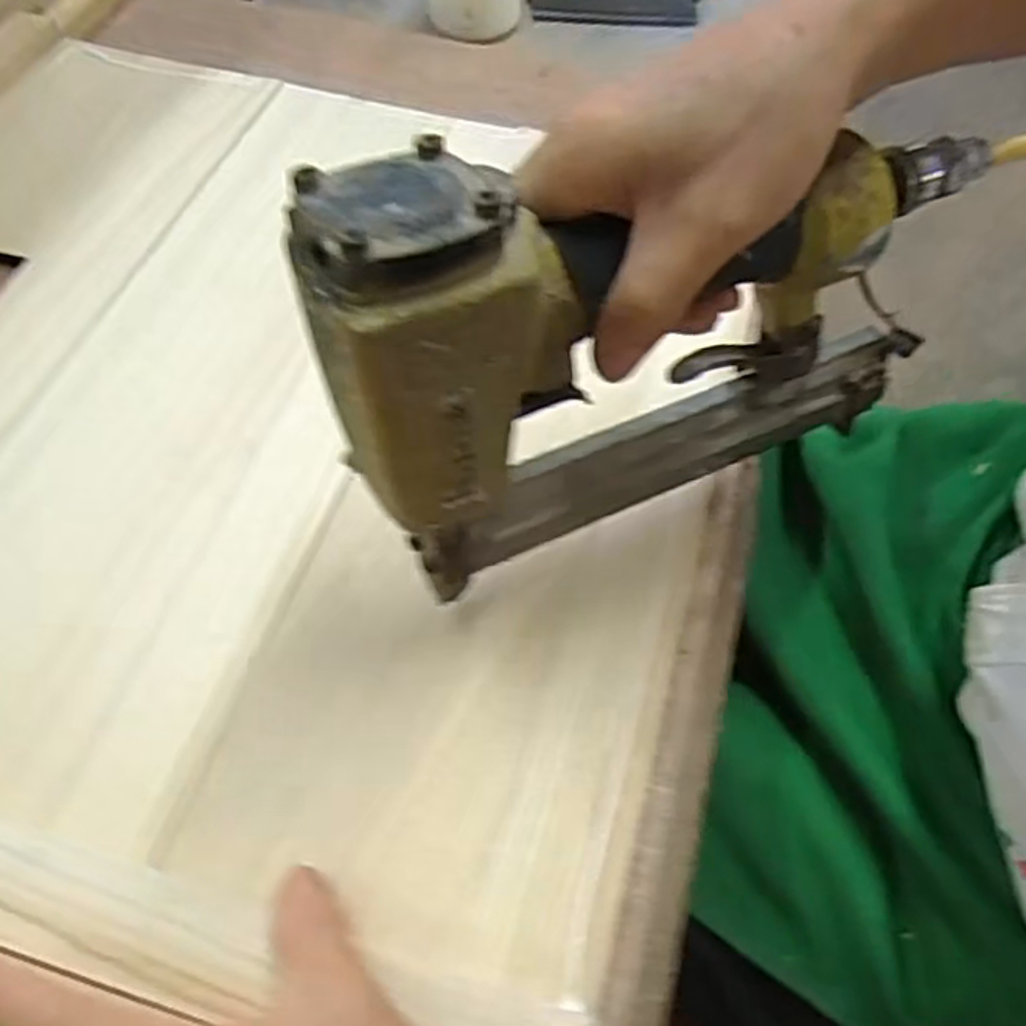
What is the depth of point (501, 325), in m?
0.285
